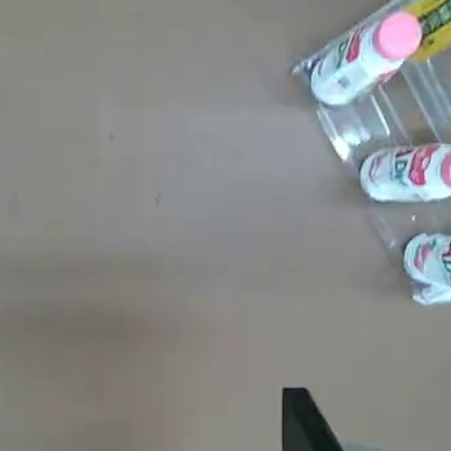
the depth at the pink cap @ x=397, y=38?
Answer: 447 millimeters.
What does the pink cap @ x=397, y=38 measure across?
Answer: 40 millimeters.
